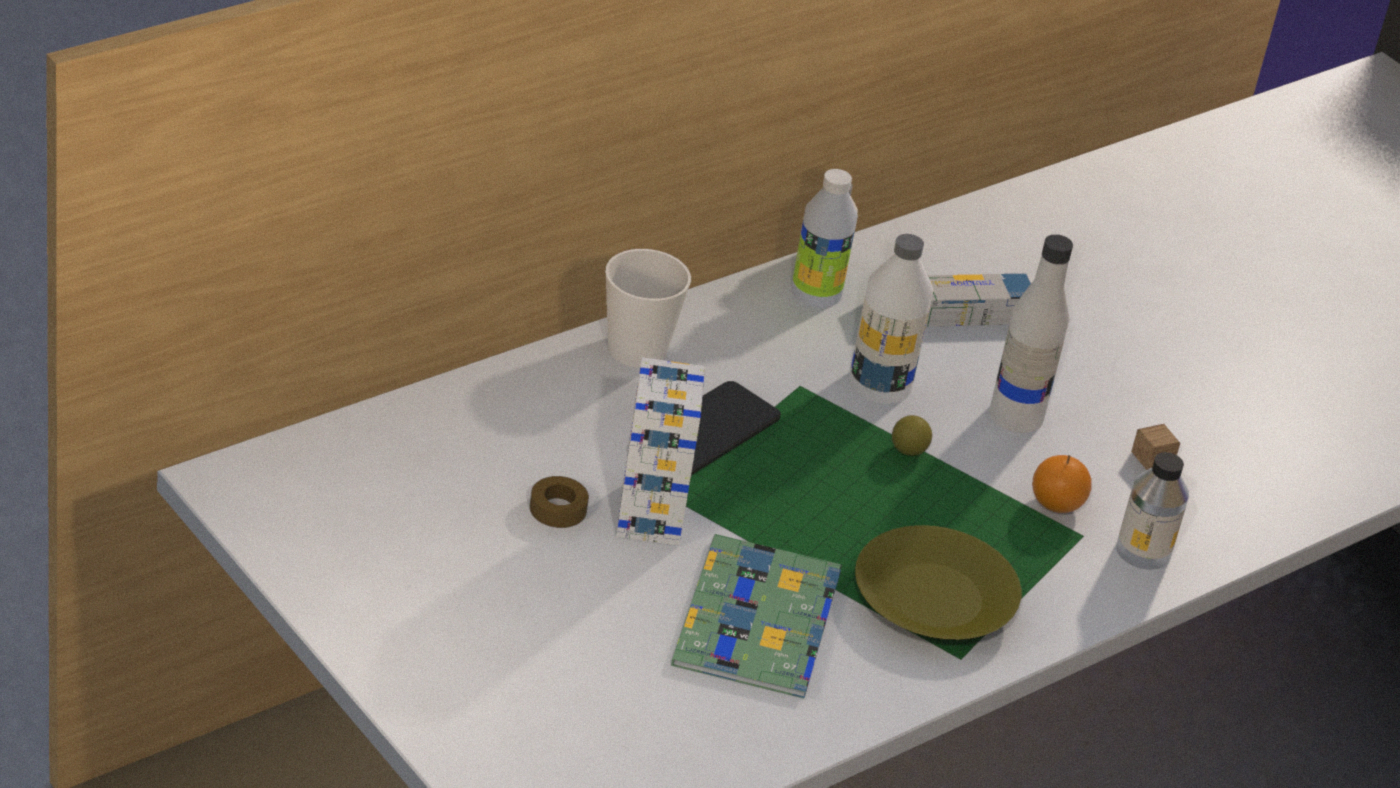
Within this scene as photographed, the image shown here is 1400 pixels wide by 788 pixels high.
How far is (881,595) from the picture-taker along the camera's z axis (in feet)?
10.052

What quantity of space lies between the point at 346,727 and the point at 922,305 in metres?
0.956

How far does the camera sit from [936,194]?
396.6cm

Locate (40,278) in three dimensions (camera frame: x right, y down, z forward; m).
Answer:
(-0.927, -0.162, 4.337)

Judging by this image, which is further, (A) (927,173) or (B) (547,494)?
(A) (927,173)

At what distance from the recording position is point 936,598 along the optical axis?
3.078 meters

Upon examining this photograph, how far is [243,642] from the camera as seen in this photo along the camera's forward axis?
11.930 ft

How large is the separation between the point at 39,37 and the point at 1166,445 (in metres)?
2.251

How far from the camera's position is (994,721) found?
3.882 m

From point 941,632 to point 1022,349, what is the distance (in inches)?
14.63

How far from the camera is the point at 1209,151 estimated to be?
3800 millimetres

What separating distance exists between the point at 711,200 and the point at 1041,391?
1.926ft

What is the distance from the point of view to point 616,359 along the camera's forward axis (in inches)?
130.71

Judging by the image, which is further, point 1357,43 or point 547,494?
point 1357,43

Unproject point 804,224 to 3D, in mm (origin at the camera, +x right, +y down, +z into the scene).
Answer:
(115, -187, 3399)

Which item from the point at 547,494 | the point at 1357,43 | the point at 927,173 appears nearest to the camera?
the point at 547,494

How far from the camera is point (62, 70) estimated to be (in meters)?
2.976

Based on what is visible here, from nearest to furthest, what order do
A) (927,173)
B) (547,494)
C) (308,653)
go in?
(308,653) → (547,494) → (927,173)

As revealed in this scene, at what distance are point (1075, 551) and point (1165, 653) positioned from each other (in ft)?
2.951

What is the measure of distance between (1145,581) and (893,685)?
329 millimetres

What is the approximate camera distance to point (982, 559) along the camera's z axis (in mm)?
3116

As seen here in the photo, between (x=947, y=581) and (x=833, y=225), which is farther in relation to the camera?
(x=833, y=225)

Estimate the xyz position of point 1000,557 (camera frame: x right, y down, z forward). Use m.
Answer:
(0.303, 0.165, 3.111)
